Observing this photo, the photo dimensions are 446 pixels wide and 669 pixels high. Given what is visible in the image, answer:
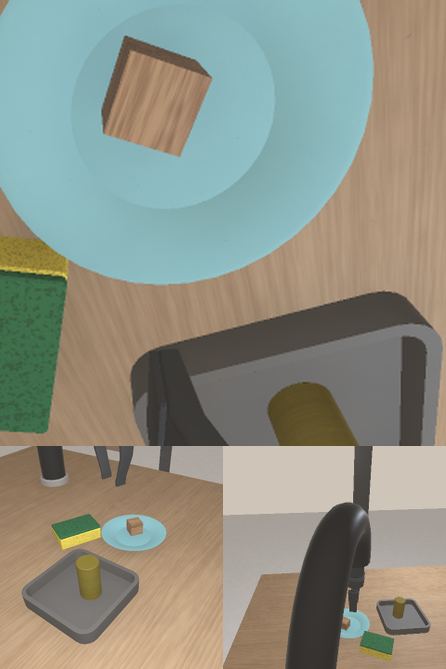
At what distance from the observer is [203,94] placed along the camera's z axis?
0.563 feet

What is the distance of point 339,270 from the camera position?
266 millimetres

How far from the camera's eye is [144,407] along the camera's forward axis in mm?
249

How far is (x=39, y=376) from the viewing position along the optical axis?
0.21m

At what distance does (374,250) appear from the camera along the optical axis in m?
0.27
